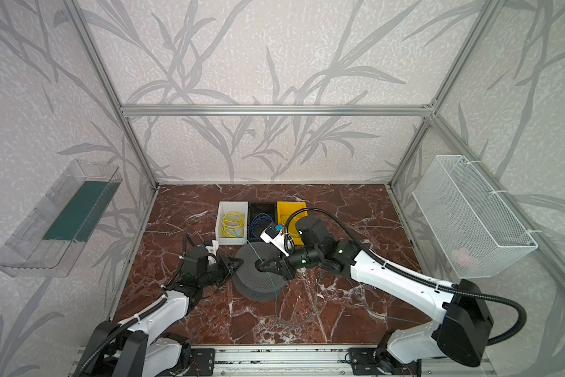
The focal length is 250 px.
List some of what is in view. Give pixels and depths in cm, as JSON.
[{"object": "aluminium base rail", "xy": [232, 363], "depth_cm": 76.4}]
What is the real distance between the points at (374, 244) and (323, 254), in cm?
52.9
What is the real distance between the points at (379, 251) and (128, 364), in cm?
91.1
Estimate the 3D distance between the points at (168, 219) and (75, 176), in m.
0.402
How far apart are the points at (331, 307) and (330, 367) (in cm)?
18.0
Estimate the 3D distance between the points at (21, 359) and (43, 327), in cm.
7.8
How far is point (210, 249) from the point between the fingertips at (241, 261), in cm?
11.7
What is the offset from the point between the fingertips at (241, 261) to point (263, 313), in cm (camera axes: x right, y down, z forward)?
7.5, 17.1, -1.5
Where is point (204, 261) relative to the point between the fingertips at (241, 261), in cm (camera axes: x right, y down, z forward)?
-8.8, -3.7, -16.7
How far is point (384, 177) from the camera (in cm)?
126.1
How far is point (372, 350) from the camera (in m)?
0.769
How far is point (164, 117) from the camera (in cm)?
100.8
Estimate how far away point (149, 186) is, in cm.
124.7
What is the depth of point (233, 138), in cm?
109.2
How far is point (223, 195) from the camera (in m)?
1.197
